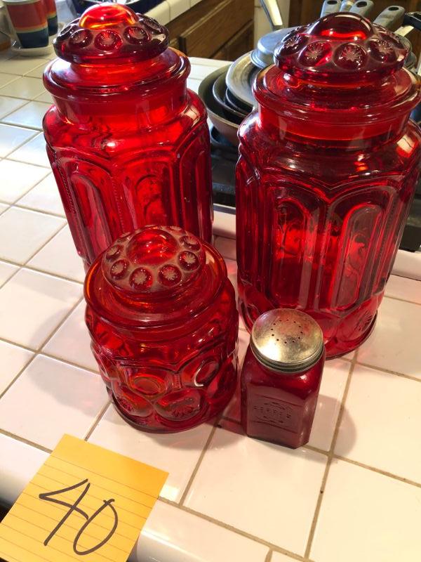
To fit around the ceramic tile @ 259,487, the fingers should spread 10.5 cm.
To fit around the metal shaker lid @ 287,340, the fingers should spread 5.8 cm.
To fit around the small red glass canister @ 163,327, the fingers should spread 12.0 cm.
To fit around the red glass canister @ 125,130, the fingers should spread 14.3 cm.
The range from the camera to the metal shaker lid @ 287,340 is 60.9 cm.
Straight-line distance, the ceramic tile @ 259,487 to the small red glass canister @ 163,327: 16.9 cm.
